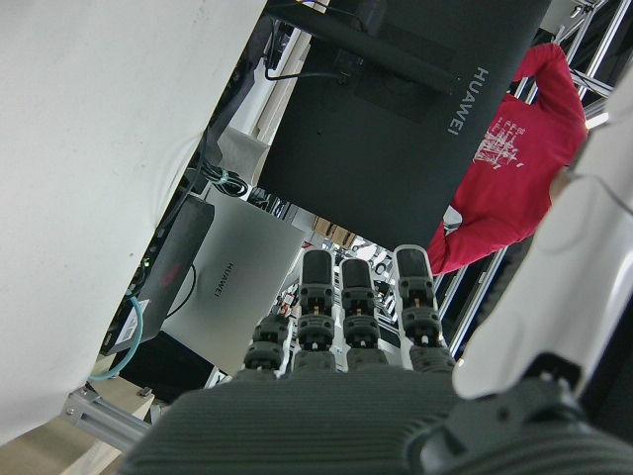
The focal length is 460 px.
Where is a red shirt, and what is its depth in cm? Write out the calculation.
Position in the image: (504, 168)
Opposite edges: (469, 264), (569, 68)
Apparent size = sqrt((569 - 469)^2 + (264 - 68)^2) = 220 px
Actual size: about 59.7 cm
Distance = focal length * actual size / apparent size = 460 * 59.7 / 220 = 124.8 cm
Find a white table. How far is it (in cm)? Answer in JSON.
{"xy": [90, 168], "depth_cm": 37.4}
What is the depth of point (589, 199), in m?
0.074
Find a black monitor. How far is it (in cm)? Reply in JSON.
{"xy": [396, 110], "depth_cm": 71.5}
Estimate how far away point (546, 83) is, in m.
1.269
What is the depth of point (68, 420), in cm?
52.8
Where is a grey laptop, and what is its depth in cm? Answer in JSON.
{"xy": [232, 278], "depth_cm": 87.0}
